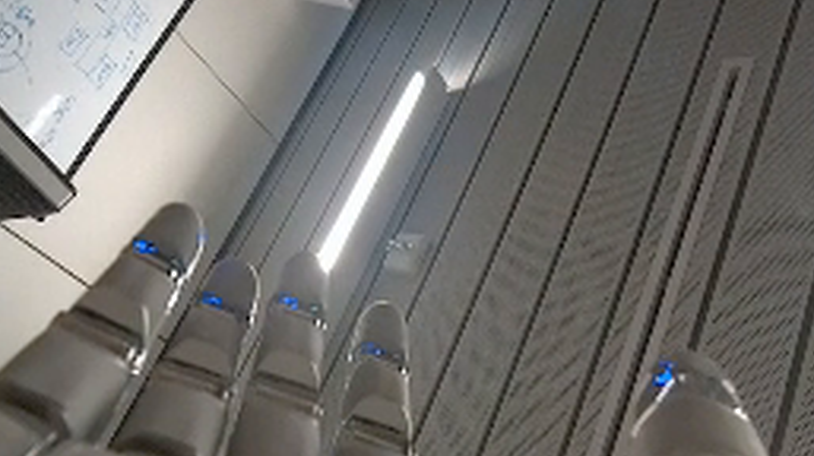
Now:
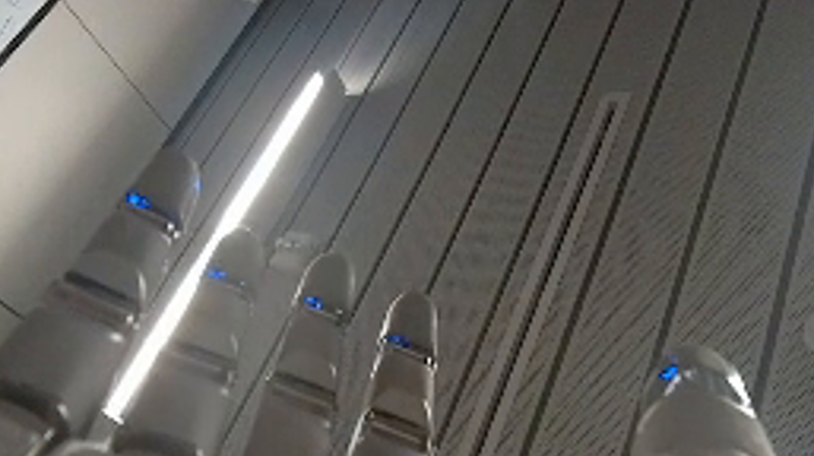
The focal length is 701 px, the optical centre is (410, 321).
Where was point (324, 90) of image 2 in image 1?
[426, 88]
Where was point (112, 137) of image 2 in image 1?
[226, 156]
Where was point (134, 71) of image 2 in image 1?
[242, 90]
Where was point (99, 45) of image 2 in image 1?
[208, 68]
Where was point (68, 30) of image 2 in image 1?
[180, 57]
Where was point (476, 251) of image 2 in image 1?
[595, 239]
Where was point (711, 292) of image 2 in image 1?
out of view
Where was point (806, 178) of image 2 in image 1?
out of view
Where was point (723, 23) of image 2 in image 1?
out of view
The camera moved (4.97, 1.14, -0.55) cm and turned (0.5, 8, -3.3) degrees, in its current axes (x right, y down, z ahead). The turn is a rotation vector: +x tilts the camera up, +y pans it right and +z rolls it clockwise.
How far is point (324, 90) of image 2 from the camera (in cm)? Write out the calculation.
Same point in image 1: (426, 88)
Lens distortion: small, but non-square pixels can throw off triangulation
Depth by eye: about 233.7 cm
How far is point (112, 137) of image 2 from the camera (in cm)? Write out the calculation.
Same point in image 1: (226, 156)
Lens distortion: small, but non-square pixels can throw off triangulation
Depth by eye: about 251.8 cm
